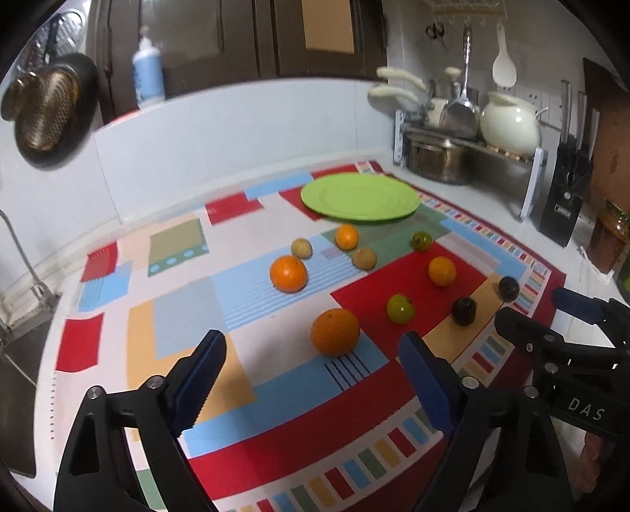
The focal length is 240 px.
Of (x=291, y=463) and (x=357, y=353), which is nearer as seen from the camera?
(x=291, y=463)

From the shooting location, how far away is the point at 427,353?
0.278ft

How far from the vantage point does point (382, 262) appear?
0.29m

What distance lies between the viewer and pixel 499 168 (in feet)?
1.65

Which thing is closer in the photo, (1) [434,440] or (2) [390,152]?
(1) [434,440]

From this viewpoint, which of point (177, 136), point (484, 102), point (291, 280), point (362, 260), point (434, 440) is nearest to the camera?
point (434, 440)

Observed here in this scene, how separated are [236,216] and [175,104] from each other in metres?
0.26

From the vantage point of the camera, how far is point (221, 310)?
0.25 metres

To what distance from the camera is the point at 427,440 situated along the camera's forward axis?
0.424 ft

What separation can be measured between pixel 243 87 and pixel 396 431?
0.56 m

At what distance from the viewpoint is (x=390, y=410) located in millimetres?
155

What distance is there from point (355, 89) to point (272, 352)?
0.60 meters

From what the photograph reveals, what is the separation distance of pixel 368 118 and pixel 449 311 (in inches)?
21.18

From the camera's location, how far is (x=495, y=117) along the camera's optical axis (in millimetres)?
317

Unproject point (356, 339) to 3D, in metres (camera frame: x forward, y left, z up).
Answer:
(0.189, -0.035, -0.059)

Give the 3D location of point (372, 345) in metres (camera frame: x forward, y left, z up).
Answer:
(0.205, -0.054, -0.070)

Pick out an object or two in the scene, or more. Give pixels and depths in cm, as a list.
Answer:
- patterned mat (276, 394): 17.4 cm
- empty green plate (360, 197): 44.5 cm

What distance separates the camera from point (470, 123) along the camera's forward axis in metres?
0.40
